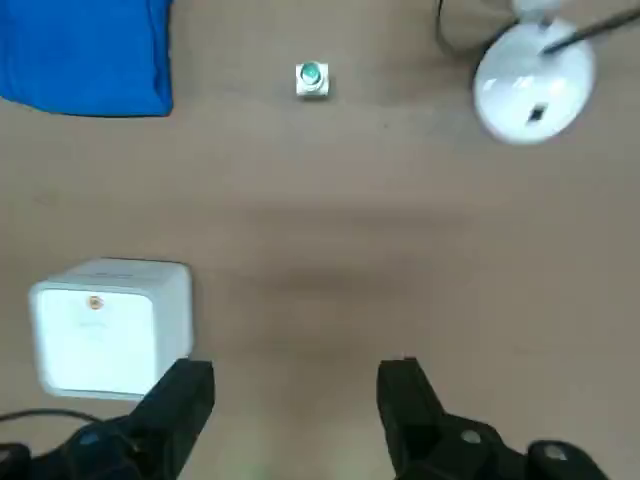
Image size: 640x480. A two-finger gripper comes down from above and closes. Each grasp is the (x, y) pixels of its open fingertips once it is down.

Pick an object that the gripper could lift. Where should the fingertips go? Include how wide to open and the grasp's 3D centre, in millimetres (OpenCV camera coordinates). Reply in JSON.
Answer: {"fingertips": [[289, 79], [335, 79]], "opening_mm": 53, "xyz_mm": [-12, -189, 443]}

